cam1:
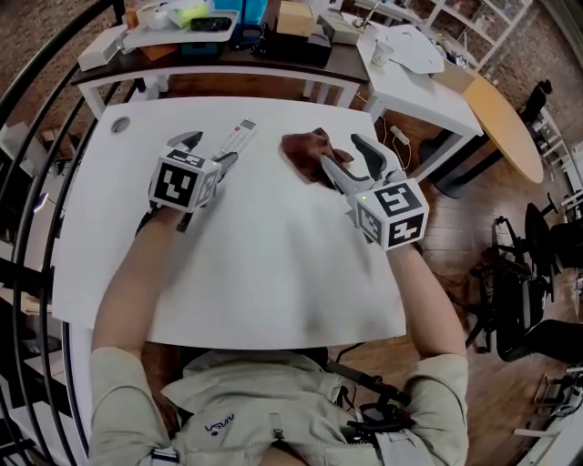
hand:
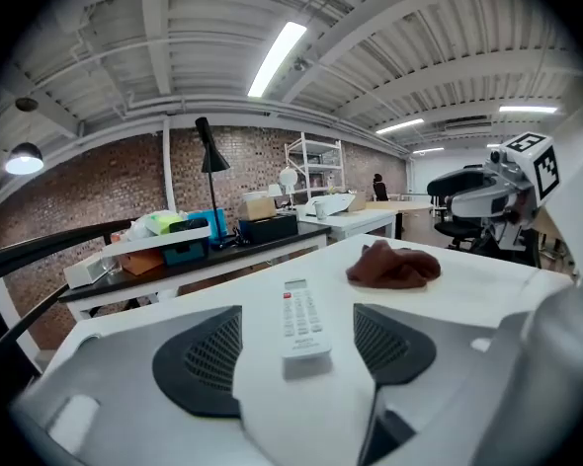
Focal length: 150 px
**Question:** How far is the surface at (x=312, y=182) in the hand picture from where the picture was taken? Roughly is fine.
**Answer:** 3.1 m

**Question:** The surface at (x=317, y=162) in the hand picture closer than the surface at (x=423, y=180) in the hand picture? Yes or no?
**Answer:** Yes

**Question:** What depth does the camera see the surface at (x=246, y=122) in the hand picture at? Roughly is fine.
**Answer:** 2.4 m

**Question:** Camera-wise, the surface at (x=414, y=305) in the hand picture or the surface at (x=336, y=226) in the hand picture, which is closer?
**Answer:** The surface at (x=414, y=305) in the hand picture

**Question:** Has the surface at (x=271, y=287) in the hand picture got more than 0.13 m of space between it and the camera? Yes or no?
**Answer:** Yes

